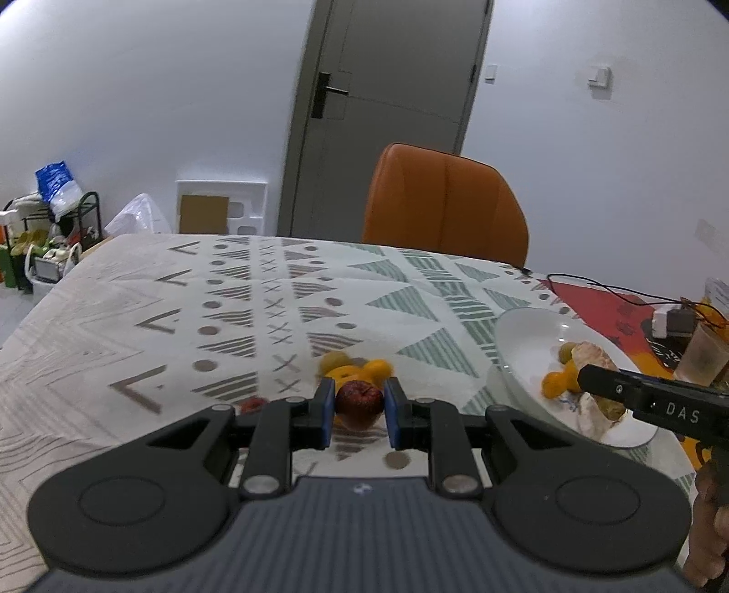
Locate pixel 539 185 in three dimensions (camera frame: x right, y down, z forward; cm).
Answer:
(69.5, -46.4, 114.0)

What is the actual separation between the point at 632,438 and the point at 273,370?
0.327 meters

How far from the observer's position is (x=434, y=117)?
1.545 meters

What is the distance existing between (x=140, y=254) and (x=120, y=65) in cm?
154.9

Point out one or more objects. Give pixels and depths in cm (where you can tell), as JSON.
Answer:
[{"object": "orange chair", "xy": [444, 205], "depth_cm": 81.3}, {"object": "small dark red fruit", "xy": [359, 403], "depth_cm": 13.0}, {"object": "smaller orange fruit", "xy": [378, 367], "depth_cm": 26.3}, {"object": "charger", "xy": [672, 321]}, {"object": "plastic cup", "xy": [704, 353]}, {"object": "yellow-green fruit", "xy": [335, 359], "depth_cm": 25.5}]

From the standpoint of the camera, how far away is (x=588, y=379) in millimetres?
183

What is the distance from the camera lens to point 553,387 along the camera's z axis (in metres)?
0.277

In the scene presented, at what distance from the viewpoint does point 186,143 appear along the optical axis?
4.405 ft

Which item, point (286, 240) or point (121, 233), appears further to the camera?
point (121, 233)

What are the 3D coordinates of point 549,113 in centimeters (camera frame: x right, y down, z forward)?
(73.8, -75.0, 102.9)

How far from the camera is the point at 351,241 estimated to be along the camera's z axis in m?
1.804

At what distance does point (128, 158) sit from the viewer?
4.209 feet

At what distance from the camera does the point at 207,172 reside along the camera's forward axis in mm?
1448

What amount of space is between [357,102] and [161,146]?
3.217 feet

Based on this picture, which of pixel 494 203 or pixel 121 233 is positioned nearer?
pixel 494 203

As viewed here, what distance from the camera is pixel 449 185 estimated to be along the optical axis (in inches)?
31.72

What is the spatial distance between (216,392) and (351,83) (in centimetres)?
161.0

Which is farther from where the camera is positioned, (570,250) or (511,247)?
(570,250)
